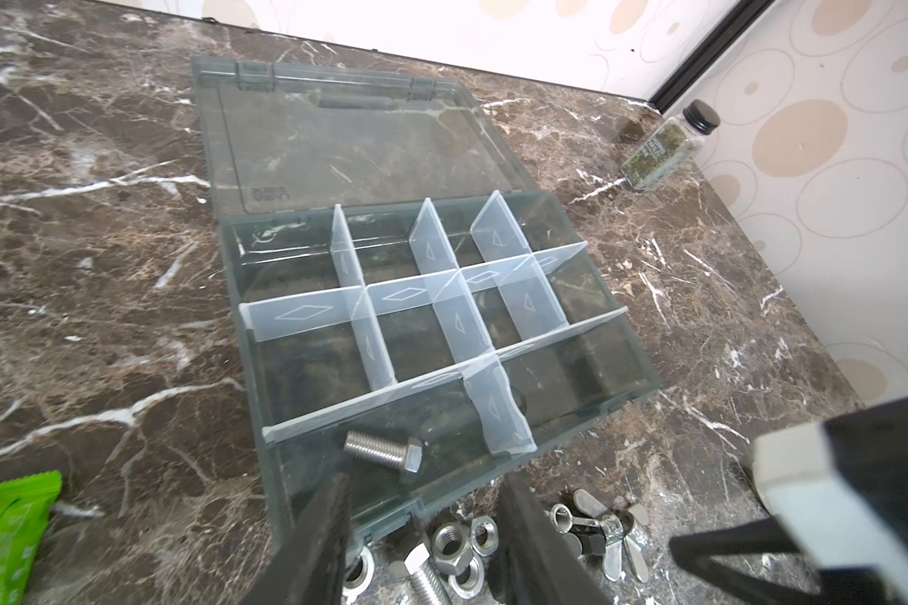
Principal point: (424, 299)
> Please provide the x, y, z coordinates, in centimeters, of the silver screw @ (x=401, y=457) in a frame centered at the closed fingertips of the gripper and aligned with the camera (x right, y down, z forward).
(-1.3, 4.2, 12.4)
